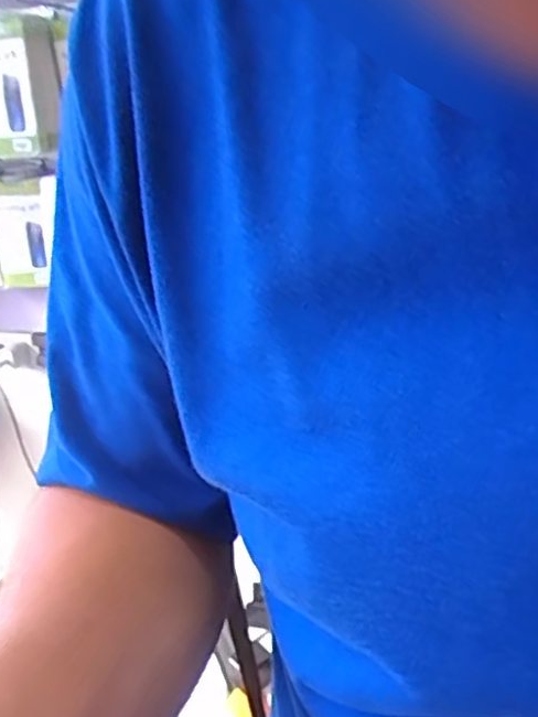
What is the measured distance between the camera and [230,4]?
0.193 meters

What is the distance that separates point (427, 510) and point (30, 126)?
85.6cm

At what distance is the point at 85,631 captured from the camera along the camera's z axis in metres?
0.243

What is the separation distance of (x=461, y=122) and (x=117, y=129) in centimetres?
11.0

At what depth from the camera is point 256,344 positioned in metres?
0.190

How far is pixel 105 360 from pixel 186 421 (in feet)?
0.264

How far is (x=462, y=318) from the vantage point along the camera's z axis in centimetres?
15.5

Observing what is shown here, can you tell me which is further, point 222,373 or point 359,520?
point 222,373

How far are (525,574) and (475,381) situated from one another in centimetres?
4.3

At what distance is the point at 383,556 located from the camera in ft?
0.549

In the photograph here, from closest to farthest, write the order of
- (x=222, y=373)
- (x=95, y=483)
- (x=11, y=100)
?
1. (x=222, y=373)
2. (x=95, y=483)
3. (x=11, y=100)

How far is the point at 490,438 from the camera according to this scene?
0.152 m

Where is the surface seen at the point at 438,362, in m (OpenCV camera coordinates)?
(0.039, 0.001, 0.159)

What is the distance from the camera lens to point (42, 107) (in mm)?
883

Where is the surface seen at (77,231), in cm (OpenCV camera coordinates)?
(-7.5, -5.0, 26.8)

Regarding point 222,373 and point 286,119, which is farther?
point 222,373

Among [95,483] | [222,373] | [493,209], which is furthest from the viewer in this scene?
[95,483]

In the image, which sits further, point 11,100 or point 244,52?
point 11,100

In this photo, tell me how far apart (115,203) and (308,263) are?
0.256 feet

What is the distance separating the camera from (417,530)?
0.529 feet

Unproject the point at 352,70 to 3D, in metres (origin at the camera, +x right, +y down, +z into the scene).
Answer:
(0.021, -0.073, 0.170)

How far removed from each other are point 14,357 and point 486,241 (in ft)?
3.801

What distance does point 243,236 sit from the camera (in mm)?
185
